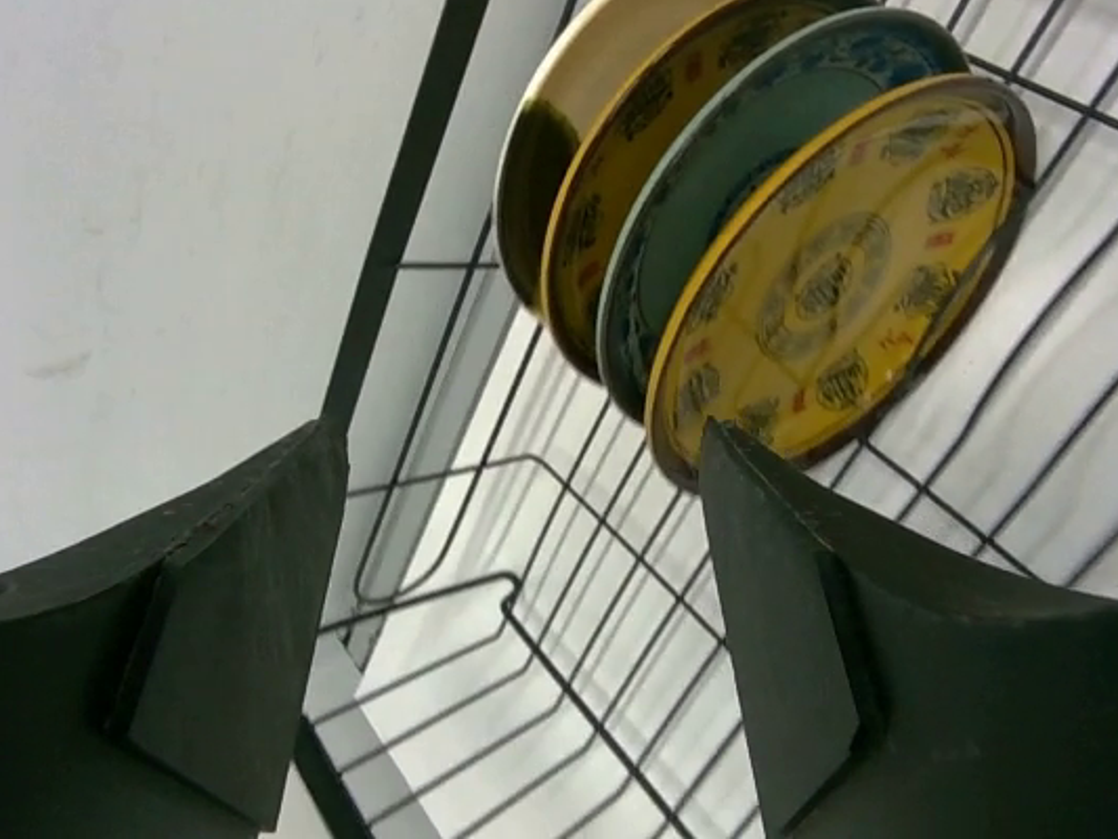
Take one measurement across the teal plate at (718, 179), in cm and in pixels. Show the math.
Physical span ≈ 12.4 cm
Opposite edges: (596, 343), (907, 11)
Apparent span = √((907 − 596)² + (343 − 11)²) = 455 px
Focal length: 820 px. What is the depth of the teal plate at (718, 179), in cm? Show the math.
Depth = focal length × physical span / apparent span = 820 × 12.4 / 455 = 22.3 cm
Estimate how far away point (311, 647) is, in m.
0.128
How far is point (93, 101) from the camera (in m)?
0.334
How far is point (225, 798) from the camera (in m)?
0.095
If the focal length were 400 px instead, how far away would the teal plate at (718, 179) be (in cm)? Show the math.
Depth = focal length × physical span / apparent span = 400 × 12.4 / 455 = 10.9 cm
